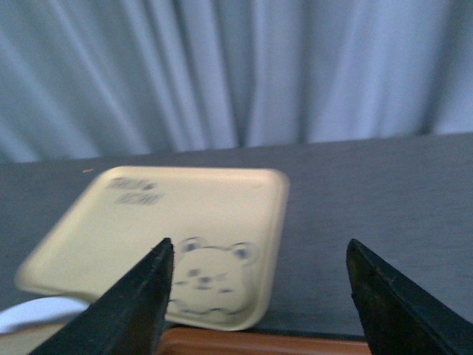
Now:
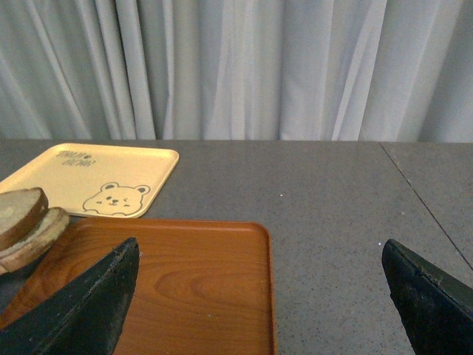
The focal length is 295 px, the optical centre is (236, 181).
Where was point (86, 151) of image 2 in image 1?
[148, 178]
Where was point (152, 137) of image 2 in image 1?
[233, 145]
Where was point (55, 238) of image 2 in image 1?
out of view
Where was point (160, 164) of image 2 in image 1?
[259, 197]
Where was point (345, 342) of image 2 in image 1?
out of view
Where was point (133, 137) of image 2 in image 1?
[204, 147]
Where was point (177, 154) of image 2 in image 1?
[280, 175]
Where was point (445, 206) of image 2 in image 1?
out of view
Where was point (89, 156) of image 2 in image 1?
[152, 186]
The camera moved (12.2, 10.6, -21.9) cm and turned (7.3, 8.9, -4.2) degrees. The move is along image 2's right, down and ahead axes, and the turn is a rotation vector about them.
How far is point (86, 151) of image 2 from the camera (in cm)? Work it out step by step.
In image 1: (148, 178)
Lens distortion: small
Corrected for the turn = (148, 178) rotated by (-7.3, -8.9, 4.2) degrees = (94, 208)
Disparity in y = 208 - 151 = 57 px
Pixels from centre = 208 - 181 = 27 px
Depth = (focal length · move down - pixels from centre · move ahead) / disparity = (295 · 10.6 - 27 · (-21.9)) / 57 = (3127 - (-591.3)) / 57 = 3718.3 / 57 = 65.2 cm
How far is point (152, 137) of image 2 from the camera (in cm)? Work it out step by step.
In image 1: (233, 145)
Lens distortion: small
Corrected for the turn = (233, 145) rotated by (-7.3, -8.9, 4.2) degrees = (188, 181)
Disparity in y = 181 - 137 = 44 px
Pixels from centre = 181 - 181 = 0 px
Depth = (focal length · move down - pixels from centre · move ahead) / disparity = (295 · 10.6 - 0 · (-21.9)) / 44 = (3127 - 0) / 44 = 3127 / 44 = 71.1 cm
